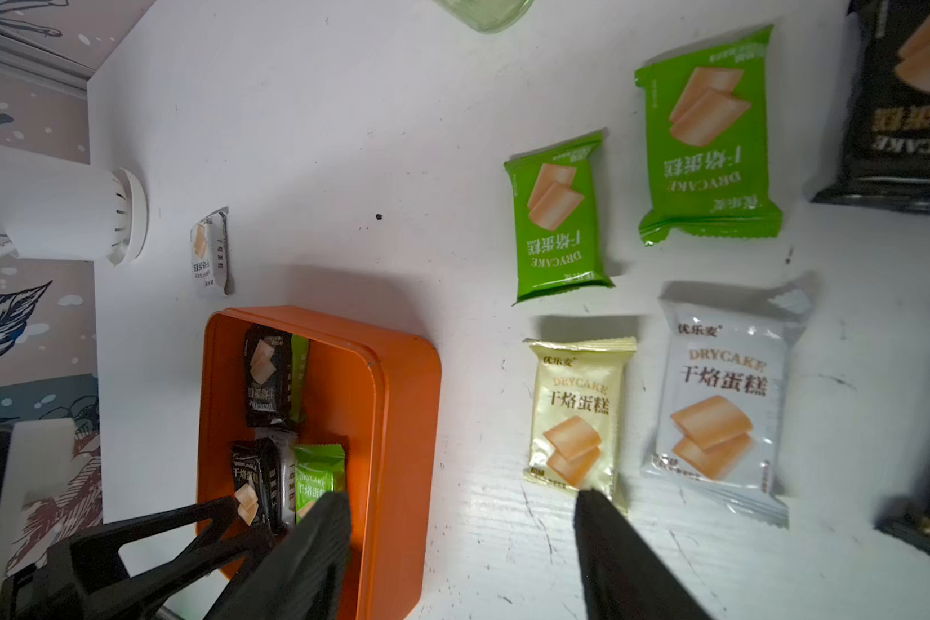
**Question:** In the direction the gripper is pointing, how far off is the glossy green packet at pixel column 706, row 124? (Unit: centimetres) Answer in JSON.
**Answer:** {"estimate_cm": 11.6}

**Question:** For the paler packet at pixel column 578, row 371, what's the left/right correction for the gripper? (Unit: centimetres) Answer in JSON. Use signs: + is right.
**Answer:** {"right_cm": 6.0}

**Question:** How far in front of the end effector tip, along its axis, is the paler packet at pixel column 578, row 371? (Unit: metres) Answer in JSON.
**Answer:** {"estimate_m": 0.093}

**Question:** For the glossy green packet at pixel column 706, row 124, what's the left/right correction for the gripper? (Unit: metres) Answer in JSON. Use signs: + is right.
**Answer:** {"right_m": 0.107}

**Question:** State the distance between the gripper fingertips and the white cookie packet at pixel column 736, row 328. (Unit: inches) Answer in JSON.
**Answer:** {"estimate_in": 5.4}

